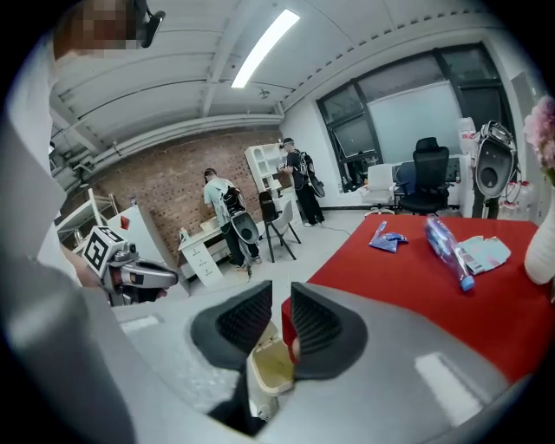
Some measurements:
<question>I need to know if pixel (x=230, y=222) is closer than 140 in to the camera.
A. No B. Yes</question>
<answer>B</answer>
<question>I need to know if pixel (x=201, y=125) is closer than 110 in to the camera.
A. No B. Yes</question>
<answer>B</answer>
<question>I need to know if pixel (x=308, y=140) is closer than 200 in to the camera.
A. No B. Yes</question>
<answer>B</answer>
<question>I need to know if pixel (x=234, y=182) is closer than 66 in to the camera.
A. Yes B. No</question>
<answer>B</answer>
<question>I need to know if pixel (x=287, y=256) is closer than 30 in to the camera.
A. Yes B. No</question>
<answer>B</answer>
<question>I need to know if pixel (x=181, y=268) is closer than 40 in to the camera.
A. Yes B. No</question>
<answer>B</answer>
